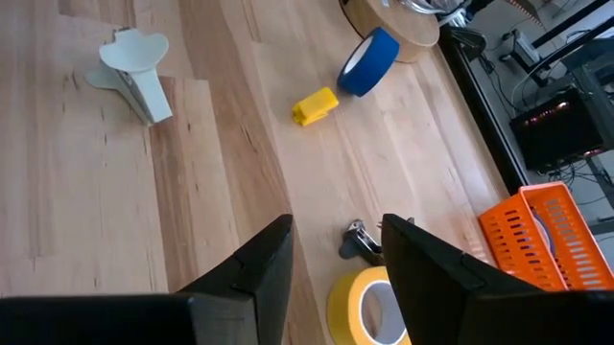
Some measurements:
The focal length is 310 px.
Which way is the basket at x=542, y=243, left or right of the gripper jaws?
right

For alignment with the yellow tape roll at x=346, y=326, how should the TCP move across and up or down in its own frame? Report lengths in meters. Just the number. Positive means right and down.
0.009, 0.100

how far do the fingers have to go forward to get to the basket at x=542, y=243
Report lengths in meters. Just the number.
0.150

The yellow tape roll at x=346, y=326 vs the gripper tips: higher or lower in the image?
lower

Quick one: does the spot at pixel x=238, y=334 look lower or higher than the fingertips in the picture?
lower

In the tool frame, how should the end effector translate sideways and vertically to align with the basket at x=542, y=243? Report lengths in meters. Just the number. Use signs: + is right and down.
0.201, 0.106

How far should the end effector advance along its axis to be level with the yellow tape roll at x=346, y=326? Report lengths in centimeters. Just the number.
5.1

